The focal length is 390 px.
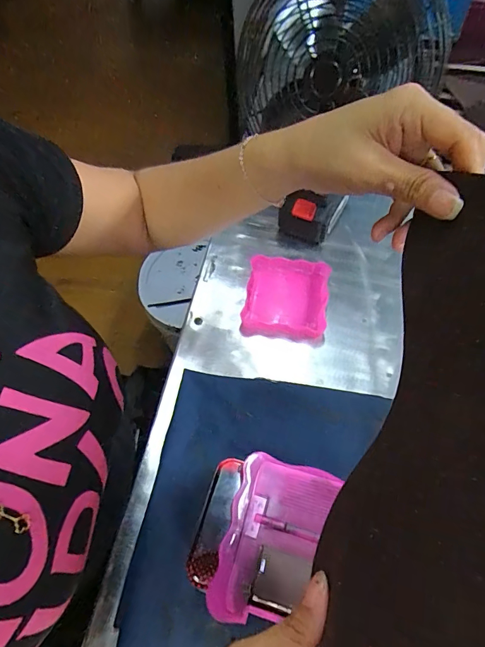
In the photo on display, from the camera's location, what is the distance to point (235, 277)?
0.541 m

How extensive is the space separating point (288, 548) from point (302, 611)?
6.8 cm

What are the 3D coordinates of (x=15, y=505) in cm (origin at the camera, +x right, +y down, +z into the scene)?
(-12.3, 9.9, 21.2)

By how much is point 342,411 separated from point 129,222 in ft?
0.973

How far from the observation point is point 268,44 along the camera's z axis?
1.324 feet

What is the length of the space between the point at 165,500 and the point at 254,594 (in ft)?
0.549

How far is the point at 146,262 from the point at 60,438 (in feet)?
2.630

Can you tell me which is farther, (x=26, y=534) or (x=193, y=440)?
(x=193, y=440)

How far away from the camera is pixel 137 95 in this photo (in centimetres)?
50.9

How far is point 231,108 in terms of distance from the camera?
1.503 ft

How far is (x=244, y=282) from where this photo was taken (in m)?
0.534

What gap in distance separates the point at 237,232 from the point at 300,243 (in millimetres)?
93

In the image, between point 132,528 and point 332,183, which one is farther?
point 132,528

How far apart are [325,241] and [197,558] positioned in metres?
0.426

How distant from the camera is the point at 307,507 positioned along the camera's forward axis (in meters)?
0.277

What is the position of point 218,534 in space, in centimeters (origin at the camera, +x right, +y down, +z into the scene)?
(-1.9, 16.3, 30.2)

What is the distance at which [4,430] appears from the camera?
21.4 centimetres

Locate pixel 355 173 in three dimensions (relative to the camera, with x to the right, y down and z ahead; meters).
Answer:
(0.065, -0.087, 0.226)

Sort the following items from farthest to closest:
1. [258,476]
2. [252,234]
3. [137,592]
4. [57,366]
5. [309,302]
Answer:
1. [252,234]
2. [309,302]
3. [137,592]
4. [258,476]
5. [57,366]

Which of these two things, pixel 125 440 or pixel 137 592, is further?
pixel 125 440

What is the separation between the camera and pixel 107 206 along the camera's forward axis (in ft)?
1.187

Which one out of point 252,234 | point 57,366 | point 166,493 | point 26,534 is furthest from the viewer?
point 252,234

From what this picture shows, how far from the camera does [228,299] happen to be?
52.1 centimetres
